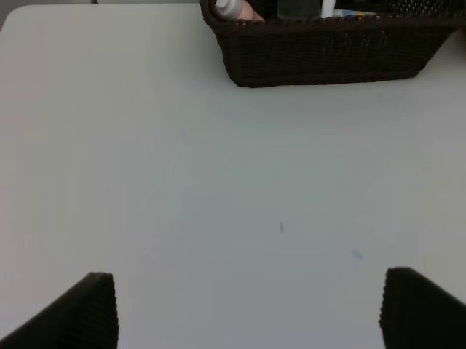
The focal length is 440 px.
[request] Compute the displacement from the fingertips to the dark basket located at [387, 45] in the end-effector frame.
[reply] Right 152 millimeters / up 21 millimeters / forward 367 millimeters.
